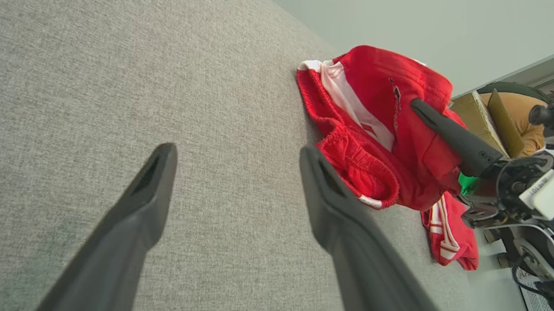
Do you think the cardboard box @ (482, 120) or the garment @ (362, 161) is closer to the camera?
The garment
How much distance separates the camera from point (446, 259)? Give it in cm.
About 43.3 centimeters
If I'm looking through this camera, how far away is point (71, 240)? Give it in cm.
About 13.4 centimeters
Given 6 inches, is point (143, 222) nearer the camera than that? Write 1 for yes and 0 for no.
1
